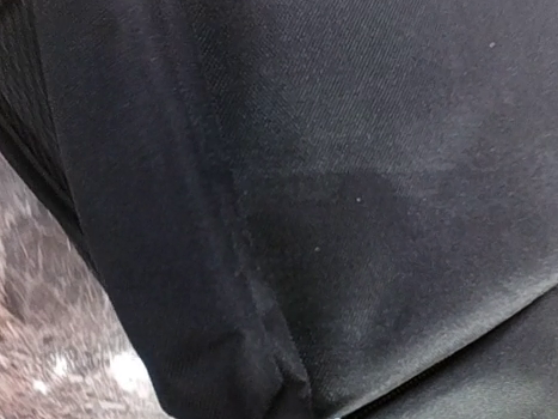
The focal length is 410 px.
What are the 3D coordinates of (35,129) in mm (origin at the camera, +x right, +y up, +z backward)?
(-81, 27, -119)

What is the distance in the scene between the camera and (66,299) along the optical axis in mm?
163

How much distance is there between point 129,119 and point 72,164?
0.072ft

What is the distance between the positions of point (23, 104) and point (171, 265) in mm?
76

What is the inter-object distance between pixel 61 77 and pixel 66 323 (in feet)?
0.361

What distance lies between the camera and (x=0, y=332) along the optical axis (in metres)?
0.154

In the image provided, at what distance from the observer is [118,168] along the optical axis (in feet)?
0.361

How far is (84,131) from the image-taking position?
110 mm

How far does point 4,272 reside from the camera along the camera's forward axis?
0.153 m

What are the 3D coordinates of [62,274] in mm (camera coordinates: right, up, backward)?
(-95, -27, -162)

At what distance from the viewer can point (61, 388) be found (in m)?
0.166

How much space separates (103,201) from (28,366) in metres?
0.114

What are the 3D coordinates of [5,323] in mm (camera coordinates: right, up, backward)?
(-127, -50, -155)

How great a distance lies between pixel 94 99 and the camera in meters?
0.110

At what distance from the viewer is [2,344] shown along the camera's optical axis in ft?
0.509

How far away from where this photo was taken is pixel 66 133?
110 mm
